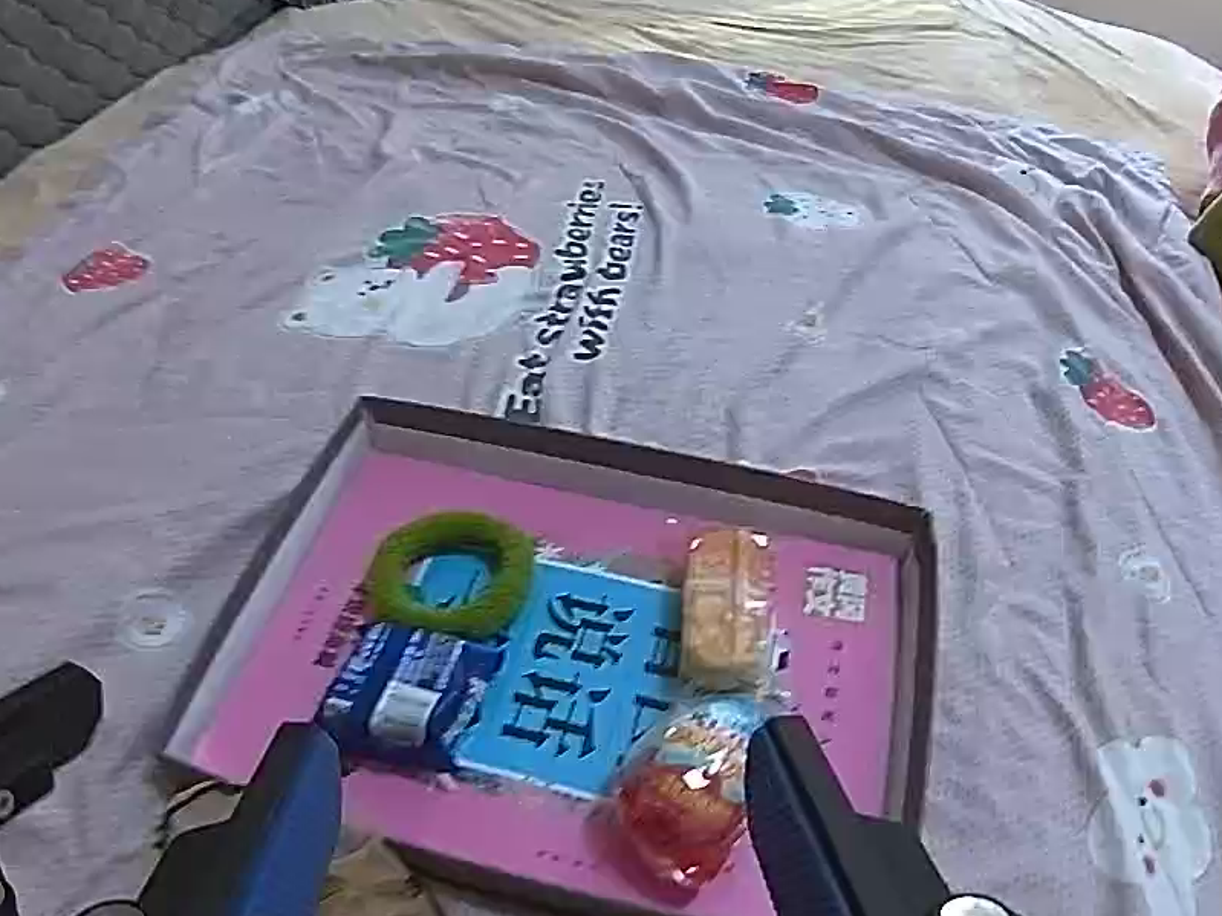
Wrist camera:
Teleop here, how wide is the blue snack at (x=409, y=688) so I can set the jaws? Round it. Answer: 0.06 meters
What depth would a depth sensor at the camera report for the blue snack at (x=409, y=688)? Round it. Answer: 0.37 meters
